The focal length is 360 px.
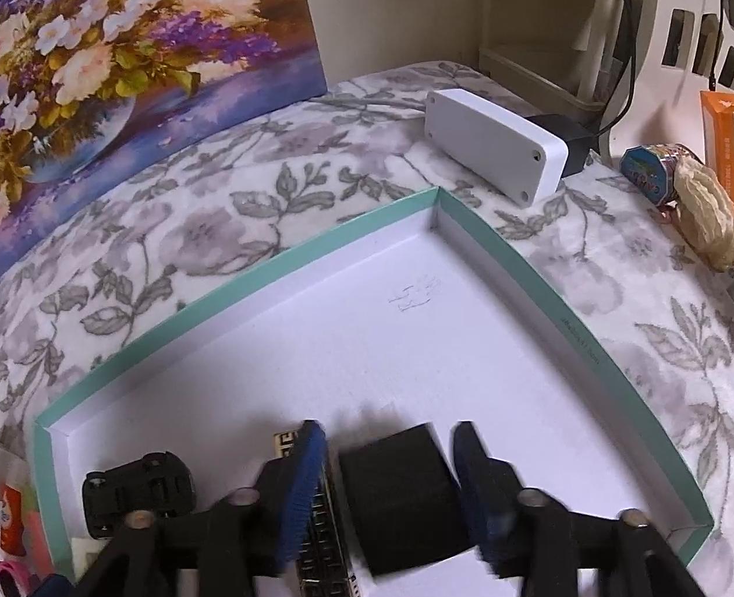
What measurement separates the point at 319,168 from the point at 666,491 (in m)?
0.296

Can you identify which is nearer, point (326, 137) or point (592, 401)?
point (592, 401)

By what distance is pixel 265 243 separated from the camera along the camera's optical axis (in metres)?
0.225

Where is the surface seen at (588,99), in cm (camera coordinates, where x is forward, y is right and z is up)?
(30.0, 24.2, 23.1)

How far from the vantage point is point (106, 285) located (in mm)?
229

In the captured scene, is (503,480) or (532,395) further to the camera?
(532,395)

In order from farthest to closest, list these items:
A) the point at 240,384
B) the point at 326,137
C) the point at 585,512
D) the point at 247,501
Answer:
the point at 326,137 > the point at 240,384 > the point at 585,512 > the point at 247,501

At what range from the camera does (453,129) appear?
0.240 metres

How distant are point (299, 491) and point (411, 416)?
80 millimetres

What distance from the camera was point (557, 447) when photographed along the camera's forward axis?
133 mm

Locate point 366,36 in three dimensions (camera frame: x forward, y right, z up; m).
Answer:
(0.369, -0.005, 0.337)

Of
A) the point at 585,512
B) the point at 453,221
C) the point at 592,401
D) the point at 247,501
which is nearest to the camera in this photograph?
the point at 247,501

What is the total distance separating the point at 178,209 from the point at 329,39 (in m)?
0.281

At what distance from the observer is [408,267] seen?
19.8cm

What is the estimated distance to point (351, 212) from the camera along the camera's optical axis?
0.231 metres

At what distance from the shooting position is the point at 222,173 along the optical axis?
10.77 inches

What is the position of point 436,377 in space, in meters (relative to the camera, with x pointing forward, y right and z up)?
(0.160, 0.032, -0.036)

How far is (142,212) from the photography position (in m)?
0.271

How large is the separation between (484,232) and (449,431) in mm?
101

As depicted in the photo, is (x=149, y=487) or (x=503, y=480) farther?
(x=149, y=487)

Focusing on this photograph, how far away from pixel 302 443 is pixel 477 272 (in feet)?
0.438

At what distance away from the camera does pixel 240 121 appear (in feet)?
1.103

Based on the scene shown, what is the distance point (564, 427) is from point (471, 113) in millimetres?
205
